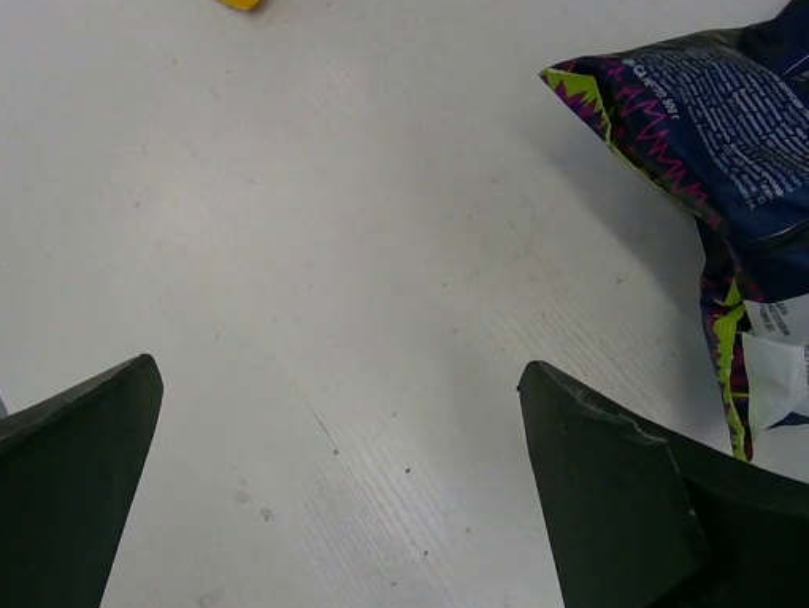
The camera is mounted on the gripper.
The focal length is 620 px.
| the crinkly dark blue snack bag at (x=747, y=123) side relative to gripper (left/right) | right |
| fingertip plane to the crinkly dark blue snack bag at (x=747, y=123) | 10 cm |
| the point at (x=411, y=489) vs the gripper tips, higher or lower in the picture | lower |
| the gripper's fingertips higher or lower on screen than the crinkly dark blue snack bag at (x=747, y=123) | lower |
